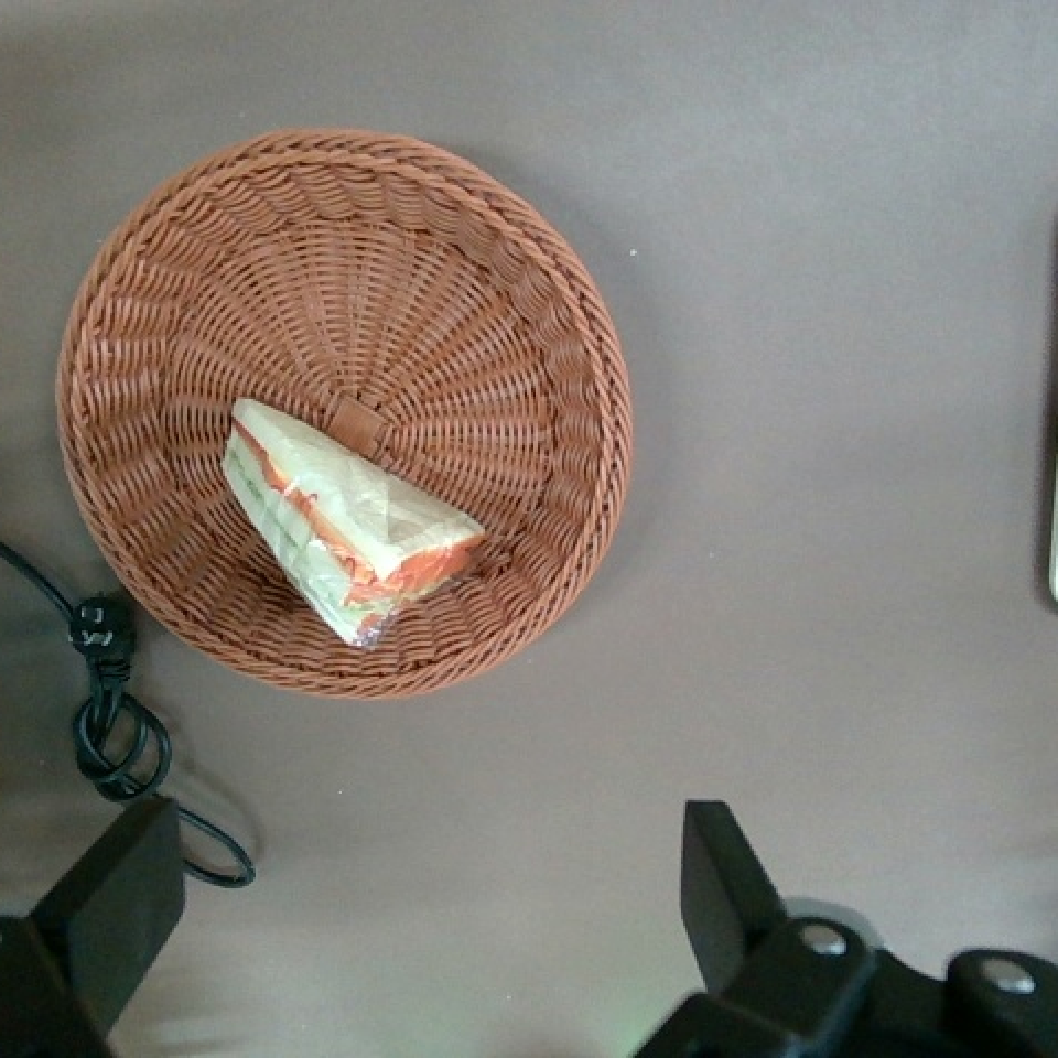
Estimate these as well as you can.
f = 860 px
**Question:** Can I get the width of the woven basket seen at (351, 281) in inches? No need to be exact. Tell me briefly.
**Answer:** Approximately 11 in.

